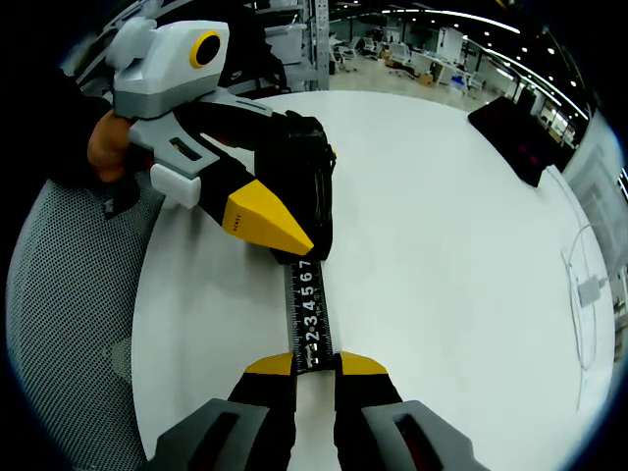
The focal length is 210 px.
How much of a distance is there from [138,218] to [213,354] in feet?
0.632

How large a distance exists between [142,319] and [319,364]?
16.5cm

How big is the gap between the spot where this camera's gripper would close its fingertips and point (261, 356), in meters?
0.042

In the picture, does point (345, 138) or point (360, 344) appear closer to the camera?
point (360, 344)

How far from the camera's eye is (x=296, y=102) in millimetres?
318

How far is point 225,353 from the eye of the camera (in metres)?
0.127

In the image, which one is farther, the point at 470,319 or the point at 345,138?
the point at 345,138

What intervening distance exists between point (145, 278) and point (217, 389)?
0.427ft

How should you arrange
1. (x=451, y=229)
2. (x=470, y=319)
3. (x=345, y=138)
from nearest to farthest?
(x=470, y=319) → (x=451, y=229) → (x=345, y=138)

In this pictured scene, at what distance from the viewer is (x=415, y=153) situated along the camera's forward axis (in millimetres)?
228

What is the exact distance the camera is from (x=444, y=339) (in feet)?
0.411

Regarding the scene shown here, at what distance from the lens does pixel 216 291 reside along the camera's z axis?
0.150 m

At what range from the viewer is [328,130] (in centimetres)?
25.3

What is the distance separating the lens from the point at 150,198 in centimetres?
20.3

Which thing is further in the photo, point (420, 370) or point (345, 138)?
point (345, 138)

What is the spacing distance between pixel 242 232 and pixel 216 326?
7.9 cm

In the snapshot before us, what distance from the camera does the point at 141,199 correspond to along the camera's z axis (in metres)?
0.192

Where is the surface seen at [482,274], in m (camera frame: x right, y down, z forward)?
(0.156, 0.023, 0.148)

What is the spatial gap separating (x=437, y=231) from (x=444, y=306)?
7.2 cm

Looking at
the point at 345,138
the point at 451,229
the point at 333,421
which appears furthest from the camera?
the point at 345,138

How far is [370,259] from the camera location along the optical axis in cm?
15.9

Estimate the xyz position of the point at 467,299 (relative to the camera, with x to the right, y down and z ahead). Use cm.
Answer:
(12.9, 4.2, 13.8)

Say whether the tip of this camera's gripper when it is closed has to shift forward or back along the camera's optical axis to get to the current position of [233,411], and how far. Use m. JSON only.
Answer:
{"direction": "back", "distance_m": 0.078}

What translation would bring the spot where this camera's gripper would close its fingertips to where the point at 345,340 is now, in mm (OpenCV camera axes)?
(17, -1, 5)

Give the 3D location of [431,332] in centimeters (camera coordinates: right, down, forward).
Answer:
(8.6, 6.1, 12.9)

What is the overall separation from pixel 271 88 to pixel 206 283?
3.208ft

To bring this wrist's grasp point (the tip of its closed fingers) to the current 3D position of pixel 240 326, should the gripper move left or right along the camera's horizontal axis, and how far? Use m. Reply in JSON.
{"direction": "left", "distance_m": 0.058}
